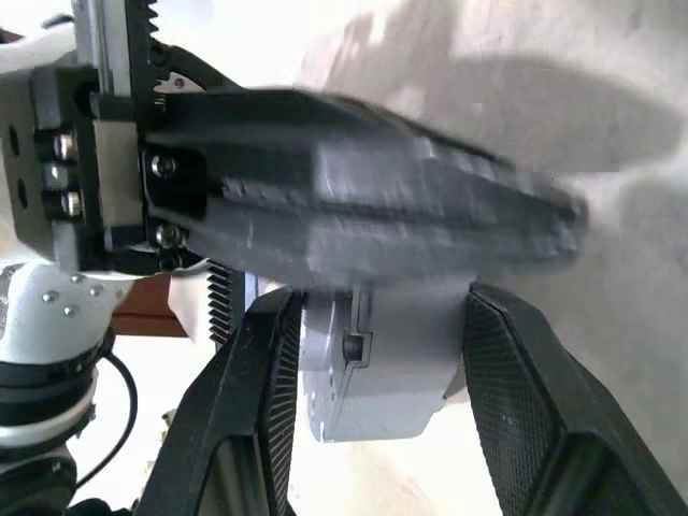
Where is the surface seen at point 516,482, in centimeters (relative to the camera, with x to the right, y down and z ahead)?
(2.8, 3.6, 6.7)

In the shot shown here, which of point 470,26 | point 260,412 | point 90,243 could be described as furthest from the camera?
point 470,26

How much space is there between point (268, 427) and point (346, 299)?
3.2 centimetres

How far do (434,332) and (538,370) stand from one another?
0.026 meters

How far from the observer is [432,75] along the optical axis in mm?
144

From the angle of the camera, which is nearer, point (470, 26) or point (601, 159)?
point (601, 159)

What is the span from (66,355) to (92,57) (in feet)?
0.527

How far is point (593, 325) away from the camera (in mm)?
94

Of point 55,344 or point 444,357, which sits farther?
point 55,344

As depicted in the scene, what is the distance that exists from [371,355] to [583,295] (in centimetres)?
5.1

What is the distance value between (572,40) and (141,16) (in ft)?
0.317

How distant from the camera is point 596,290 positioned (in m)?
0.093

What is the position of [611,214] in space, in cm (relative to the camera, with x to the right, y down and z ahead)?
(5.9, -0.9, 9.2)

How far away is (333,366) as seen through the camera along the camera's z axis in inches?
3.63

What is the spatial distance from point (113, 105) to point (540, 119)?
9.8 cm

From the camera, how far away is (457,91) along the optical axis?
134mm

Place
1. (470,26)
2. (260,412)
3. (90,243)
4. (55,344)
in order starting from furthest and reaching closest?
(55,344)
(470,26)
(90,243)
(260,412)

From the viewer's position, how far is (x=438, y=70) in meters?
0.142

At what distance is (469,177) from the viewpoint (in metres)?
0.067

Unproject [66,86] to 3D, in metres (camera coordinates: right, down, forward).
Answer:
(-0.050, -0.031, 0.076)

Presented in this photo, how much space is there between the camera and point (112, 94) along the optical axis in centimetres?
7.9

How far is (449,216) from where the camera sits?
0.071 metres

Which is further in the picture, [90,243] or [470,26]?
[470,26]
